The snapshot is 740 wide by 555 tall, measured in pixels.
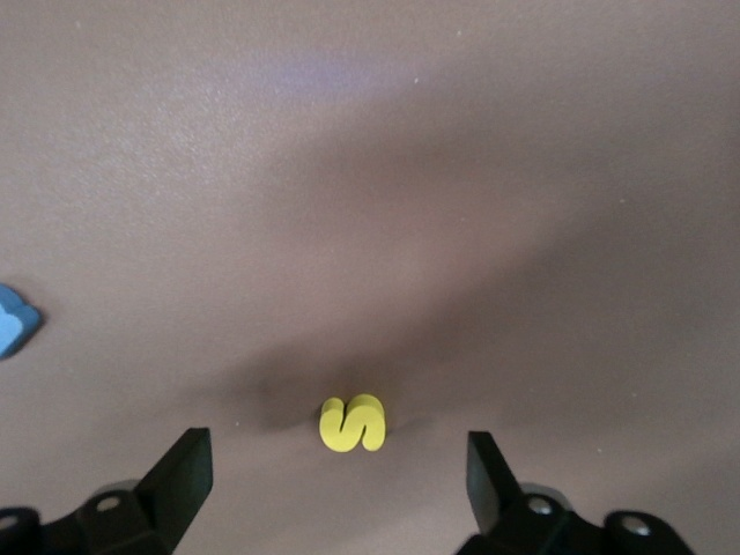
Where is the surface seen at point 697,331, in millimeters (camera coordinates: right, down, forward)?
(121, 19, 165)

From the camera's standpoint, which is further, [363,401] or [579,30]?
[363,401]

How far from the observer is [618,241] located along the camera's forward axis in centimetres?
15.5

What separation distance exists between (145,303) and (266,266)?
4.7 cm

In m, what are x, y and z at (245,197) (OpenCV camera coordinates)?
(-0.043, -0.028, 0.150)

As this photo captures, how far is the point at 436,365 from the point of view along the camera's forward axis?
0.17m

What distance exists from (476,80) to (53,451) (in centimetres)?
21.1

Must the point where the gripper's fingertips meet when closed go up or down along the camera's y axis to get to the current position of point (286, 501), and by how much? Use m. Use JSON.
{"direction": "down", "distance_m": 0.033}

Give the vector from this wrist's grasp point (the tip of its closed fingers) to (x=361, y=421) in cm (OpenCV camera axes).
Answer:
(0.7, -0.7, 0.1)

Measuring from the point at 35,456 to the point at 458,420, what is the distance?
17.0 centimetres

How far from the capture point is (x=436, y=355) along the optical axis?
16.7 cm

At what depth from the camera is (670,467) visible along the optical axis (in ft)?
0.60

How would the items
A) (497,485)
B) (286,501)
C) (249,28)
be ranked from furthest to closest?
(286,501) > (249,28) > (497,485)

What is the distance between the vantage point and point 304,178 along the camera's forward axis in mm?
149

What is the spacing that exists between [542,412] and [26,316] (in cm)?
19.4

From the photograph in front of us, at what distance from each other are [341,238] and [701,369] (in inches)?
5.73

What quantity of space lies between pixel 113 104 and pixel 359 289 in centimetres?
10.0

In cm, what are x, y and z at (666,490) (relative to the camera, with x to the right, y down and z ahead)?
(12.3, 8.8, 18.5)

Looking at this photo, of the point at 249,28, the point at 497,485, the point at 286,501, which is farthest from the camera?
the point at 286,501

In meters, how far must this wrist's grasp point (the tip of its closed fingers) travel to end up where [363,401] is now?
0.02

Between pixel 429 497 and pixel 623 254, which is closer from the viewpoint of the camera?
pixel 623 254

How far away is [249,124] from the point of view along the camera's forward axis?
5.66 inches

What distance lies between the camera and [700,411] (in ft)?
0.57

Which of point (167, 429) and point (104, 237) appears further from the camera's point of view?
point (167, 429)

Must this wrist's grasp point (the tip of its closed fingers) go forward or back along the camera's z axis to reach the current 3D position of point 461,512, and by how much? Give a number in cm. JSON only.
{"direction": "forward", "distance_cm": 2.4}

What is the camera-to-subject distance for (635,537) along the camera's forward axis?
3.66 inches

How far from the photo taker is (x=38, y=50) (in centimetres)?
13.7
